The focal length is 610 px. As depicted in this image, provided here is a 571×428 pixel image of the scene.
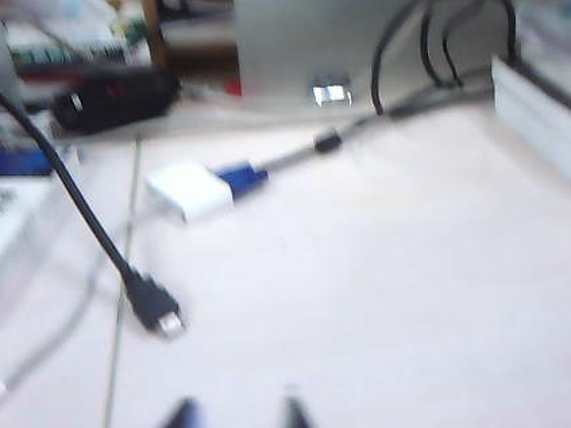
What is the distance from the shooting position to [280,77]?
58.6 cm

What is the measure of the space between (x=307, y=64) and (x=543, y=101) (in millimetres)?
218

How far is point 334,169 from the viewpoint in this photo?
485 mm

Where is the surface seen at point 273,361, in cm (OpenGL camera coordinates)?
(-0.6, -7.4, -31.6)

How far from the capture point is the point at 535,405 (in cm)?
28.6

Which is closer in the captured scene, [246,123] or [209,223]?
[209,223]

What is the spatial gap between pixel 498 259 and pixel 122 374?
0.23m

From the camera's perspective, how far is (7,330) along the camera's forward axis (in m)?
0.34

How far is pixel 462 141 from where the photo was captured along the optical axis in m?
0.52

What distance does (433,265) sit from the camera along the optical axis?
14.79 inches

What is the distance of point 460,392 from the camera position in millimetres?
294

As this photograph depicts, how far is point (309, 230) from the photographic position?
0.41 meters

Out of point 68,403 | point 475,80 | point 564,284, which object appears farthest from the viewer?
point 475,80

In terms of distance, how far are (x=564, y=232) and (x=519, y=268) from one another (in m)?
0.06

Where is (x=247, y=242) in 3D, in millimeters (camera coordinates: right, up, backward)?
(-25, -18, -404)

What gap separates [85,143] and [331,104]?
22.8cm

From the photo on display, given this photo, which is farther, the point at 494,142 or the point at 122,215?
the point at 494,142

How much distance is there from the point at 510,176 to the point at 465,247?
0.351ft

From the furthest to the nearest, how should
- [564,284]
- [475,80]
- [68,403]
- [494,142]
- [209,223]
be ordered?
[475,80] → [494,142] → [209,223] → [564,284] → [68,403]

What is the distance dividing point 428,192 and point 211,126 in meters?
0.22

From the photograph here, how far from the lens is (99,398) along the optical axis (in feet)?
0.99

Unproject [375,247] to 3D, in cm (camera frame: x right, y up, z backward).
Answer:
(5.8, -2.2, -39.4)

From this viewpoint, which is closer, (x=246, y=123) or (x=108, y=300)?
(x=108, y=300)
